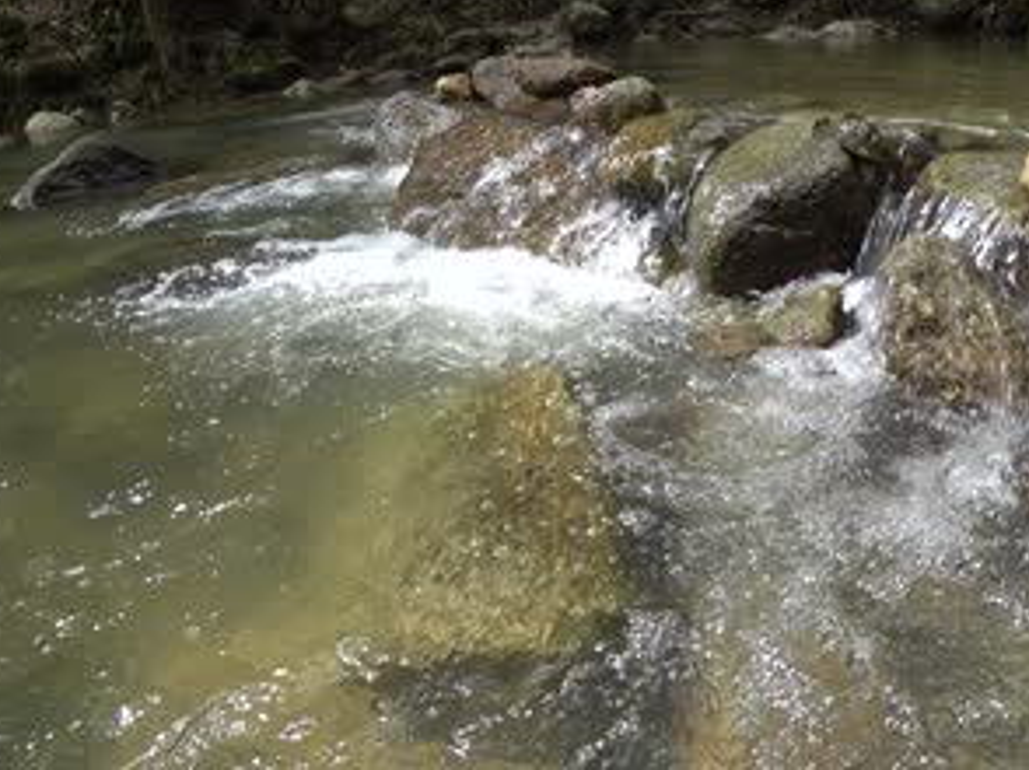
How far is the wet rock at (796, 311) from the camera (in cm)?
481.6
